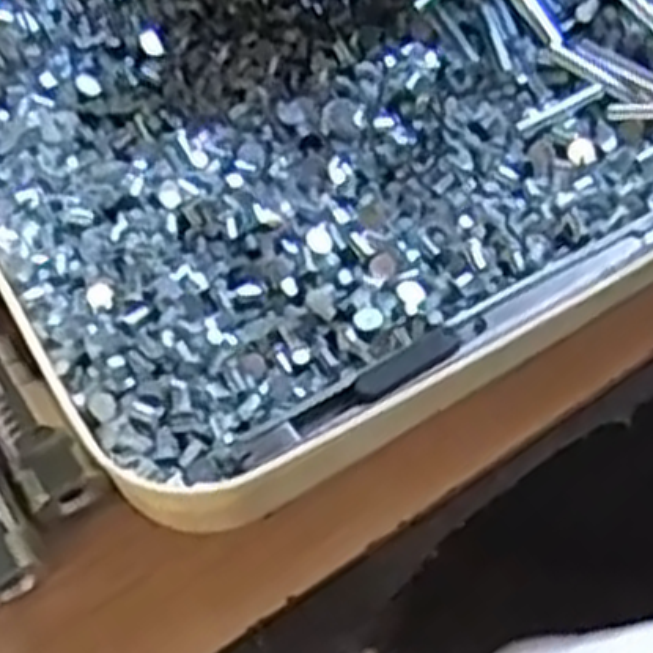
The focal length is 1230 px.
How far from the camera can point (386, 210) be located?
0.325 m

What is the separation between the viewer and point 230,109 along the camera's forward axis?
1.167 feet

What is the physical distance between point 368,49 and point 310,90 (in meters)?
0.023

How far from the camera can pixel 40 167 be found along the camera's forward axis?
1.132 ft

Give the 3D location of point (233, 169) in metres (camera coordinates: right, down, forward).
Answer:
(-0.025, -0.043, 0.337)

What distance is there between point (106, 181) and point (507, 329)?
118 mm

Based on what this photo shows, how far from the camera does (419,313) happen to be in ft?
0.993

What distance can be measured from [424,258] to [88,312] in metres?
0.085

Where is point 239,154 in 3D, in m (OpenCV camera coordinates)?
(-0.024, -0.047, 0.341)

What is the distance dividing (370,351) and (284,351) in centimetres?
2.2

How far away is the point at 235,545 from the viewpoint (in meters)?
0.308

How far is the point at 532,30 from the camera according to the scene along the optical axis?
35.2 cm

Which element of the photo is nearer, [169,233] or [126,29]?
[169,233]

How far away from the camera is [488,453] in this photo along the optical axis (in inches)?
12.82

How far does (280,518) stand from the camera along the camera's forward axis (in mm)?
310

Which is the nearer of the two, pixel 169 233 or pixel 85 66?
pixel 169 233

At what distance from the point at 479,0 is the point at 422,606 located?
19.32 inches

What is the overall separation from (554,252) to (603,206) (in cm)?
1.9

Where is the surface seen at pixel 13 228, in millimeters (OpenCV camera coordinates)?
(-83, -26, 328)

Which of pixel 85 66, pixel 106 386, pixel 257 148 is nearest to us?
pixel 106 386

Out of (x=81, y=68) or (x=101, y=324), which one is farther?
(x=81, y=68)

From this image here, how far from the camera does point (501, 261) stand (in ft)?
1.019

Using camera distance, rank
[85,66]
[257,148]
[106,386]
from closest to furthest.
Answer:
[106,386] < [257,148] < [85,66]
